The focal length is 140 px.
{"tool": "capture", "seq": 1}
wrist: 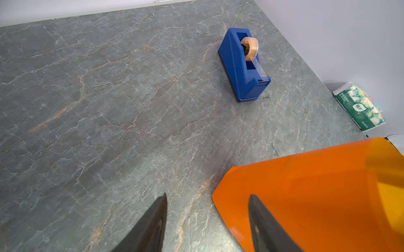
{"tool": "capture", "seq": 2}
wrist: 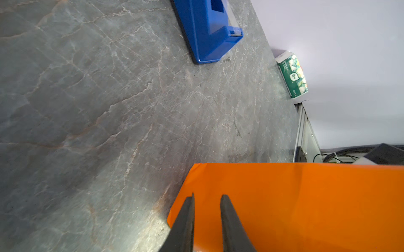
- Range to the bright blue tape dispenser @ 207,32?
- 7.7 inches
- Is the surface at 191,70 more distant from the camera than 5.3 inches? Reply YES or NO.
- YES
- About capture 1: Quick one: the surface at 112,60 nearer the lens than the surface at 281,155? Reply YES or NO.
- YES
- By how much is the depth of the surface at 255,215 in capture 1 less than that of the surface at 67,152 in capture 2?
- 1.4 inches
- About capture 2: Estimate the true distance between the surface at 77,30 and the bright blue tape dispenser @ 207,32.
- 5.6 inches
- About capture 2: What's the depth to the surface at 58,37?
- 4.9 inches
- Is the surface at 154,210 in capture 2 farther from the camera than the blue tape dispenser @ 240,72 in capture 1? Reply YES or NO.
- NO
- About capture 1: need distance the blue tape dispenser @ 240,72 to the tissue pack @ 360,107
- 17.2 inches
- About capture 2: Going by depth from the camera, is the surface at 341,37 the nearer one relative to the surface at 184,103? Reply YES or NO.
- NO
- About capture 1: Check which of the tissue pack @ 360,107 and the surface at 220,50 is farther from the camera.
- The tissue pack @ 360,107
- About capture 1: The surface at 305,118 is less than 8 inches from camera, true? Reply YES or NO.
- NO
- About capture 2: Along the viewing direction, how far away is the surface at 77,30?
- 5.3 inches
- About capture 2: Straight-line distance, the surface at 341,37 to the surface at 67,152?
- 26.7 inches
